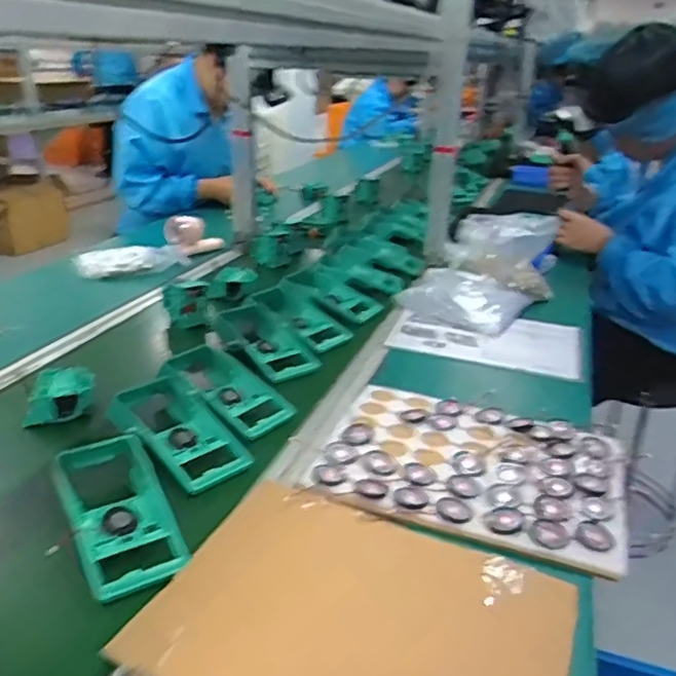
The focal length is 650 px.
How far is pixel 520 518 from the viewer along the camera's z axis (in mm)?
649

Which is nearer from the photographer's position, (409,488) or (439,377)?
(409,488)

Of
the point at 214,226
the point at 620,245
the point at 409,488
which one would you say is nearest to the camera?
the point at 409,488

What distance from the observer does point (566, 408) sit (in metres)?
1.004

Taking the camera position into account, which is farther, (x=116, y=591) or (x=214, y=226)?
(x=214, y=226)

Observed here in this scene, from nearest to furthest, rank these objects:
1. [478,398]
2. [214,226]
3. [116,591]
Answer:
[116,591] < [478,398] < [214,226]

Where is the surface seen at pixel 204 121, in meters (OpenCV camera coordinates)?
(-0.375, -0.610, 1.840)

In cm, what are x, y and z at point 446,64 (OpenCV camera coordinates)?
(22.3, -56.2, 133.9)

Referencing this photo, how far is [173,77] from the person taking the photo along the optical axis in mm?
1816

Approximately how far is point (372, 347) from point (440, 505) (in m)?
0.417

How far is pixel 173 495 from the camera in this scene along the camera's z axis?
0.677 metres

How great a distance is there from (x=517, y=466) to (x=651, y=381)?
1.073 metres

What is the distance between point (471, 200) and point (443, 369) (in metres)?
1.113

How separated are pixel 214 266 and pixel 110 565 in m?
0.803

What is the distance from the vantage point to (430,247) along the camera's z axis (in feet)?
4.675

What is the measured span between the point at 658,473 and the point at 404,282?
1.100 metres

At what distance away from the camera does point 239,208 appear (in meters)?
1.568

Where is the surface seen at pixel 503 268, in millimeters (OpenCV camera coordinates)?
(318, -133, 1250)

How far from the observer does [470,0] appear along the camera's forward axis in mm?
1239

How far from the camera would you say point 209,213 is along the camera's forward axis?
2.004 m

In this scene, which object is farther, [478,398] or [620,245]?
[620,245]

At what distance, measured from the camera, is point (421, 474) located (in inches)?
28.11

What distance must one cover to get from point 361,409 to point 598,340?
0.962 m
